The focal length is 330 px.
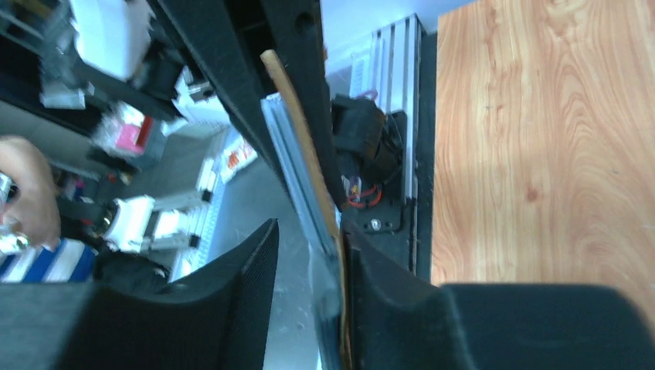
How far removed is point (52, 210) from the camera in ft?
2.76

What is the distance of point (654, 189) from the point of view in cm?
31.0

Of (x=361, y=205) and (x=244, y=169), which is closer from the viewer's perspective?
(x=361, y=205)

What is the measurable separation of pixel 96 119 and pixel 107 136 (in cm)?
64.3

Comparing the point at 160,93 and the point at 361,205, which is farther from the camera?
the point at 361,205

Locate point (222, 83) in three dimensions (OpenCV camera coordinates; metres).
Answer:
(-0.039, -0.038, 0.127)

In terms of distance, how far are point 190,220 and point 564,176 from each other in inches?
29.20

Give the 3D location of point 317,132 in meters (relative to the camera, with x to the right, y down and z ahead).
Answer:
(-0.003, -0.021, 0.138)

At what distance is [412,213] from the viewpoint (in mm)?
462

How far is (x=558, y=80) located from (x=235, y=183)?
2.012ft

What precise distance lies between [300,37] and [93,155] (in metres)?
4.11

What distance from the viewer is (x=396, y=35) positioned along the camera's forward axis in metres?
0.62

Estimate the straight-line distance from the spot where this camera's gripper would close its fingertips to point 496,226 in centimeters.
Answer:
31.2

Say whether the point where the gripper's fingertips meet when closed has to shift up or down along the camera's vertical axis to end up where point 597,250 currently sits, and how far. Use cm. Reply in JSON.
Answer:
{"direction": "down", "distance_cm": 4.5}

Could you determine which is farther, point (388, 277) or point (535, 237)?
point (535, 237)

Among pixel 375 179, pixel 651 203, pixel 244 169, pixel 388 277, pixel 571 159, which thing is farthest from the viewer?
pixel 244 169

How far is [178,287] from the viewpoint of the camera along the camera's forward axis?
0.240ft

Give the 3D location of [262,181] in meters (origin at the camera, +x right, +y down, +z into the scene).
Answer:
(-0.130, -0.003, 0.696)

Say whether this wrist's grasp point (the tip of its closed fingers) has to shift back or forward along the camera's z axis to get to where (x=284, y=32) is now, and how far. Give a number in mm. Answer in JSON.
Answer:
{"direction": "back", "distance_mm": 25}

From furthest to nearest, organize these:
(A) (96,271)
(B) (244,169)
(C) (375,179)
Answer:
(A) (96,271) > (B) (244,169) > (C) (375,179)

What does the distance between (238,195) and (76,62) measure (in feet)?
1.22

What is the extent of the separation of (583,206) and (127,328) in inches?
16.46

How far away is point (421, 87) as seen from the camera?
555 mm

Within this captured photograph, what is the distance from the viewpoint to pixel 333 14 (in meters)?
0.63

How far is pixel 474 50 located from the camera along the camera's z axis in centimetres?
49.6

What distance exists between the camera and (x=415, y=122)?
0.52 meters

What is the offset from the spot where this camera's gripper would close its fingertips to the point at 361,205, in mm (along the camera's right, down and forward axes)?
(61, 14, 353)
